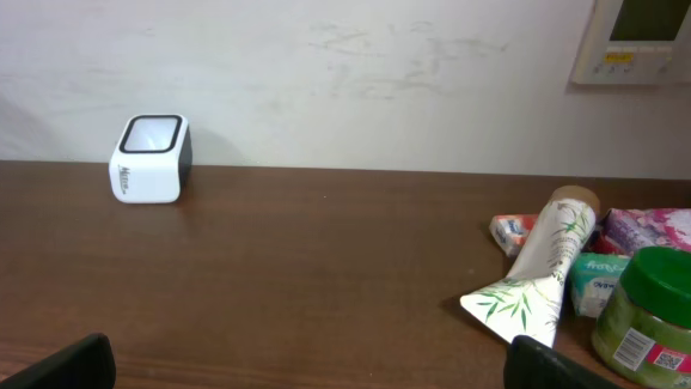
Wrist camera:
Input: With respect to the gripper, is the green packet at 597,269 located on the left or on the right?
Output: right
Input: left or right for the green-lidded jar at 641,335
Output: right
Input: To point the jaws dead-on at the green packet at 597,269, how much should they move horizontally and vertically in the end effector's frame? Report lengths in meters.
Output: right 0.268 m; down 0.122 m
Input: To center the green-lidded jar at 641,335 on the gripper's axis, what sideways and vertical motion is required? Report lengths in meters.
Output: right 0.233 m; down 0.116 m
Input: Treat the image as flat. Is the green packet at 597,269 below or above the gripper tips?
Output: above
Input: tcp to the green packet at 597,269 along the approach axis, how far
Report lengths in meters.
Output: around 0.232 m
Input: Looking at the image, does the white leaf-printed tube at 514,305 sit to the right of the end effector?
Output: yes
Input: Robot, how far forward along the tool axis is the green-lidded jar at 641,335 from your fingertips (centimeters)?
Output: around 13.8 cm
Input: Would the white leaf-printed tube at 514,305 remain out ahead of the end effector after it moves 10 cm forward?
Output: yes
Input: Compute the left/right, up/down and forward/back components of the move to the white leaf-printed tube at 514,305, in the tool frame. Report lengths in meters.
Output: right 0.170 m; down 0.127 m; forward 0.185 m
